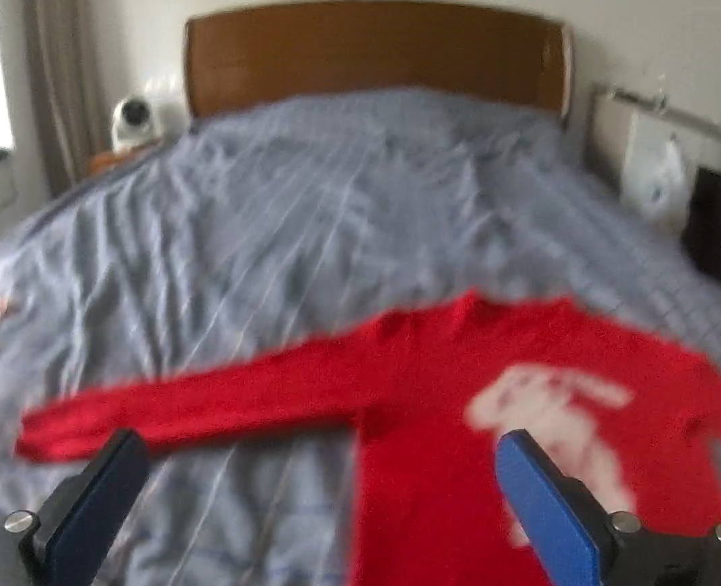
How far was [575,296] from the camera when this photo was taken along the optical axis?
52.7cm

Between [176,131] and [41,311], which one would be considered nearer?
[41,311]

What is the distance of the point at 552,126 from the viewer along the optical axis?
4.645 ft

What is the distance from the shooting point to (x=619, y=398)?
0.359 meters

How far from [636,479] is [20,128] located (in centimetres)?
254.2

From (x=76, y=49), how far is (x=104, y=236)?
1.885 meters

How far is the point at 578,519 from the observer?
0.065 meters

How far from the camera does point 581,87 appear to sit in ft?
5.320

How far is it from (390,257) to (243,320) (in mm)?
241

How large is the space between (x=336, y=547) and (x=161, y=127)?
2285 millimetres

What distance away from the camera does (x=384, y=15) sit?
148.9 cm

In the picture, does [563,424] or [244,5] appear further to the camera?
[244,5]

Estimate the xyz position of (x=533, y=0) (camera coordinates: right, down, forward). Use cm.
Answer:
(82.2, -133.3, 144.4)

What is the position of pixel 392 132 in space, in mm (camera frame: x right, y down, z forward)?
(111, -523, 1294)

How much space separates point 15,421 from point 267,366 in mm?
271

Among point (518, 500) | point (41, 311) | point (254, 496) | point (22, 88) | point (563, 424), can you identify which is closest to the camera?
point (518, 500)

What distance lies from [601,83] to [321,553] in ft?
7.104

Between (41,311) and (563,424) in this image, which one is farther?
(41,311)

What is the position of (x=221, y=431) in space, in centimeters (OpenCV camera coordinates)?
(-10.9, 11.0, 30.7)

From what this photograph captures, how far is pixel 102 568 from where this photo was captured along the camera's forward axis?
0.203 meters

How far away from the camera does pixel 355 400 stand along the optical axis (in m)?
0.351

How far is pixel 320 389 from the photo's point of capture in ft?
1.199

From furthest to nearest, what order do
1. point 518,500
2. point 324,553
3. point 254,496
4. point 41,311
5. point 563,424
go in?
point 41,311
point 563,424
point 254,496
point 324,553
point 518,500
